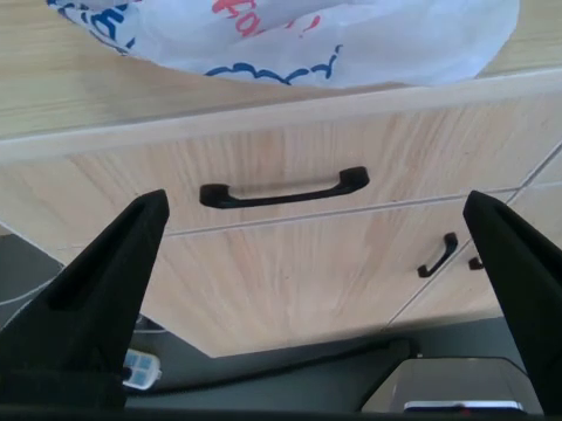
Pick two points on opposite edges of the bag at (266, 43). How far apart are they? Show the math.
True size: about 19.8 cm
Edges: (104, 43), (502, 43)
Apparent size = 502 - 104 = 398 px
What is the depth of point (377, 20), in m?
0.190
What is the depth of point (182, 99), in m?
0.232
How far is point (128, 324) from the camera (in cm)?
10.0
